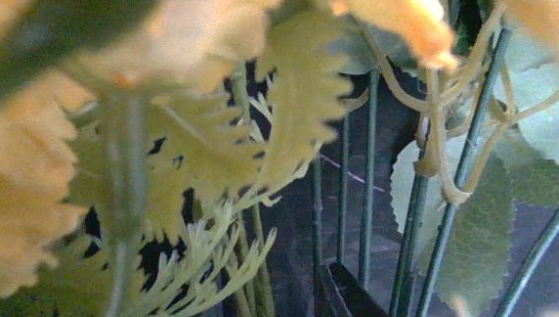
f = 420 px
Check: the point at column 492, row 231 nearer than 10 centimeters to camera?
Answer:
No.
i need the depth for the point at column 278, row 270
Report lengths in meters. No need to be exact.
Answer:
0.12 meters.
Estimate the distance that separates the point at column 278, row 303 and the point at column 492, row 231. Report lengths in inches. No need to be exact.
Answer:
3 inches.
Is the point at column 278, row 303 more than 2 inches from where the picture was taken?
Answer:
Yes.
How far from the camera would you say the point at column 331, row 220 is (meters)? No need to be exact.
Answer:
0.12 meters.
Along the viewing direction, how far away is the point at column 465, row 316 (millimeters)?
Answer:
125 millimeters.
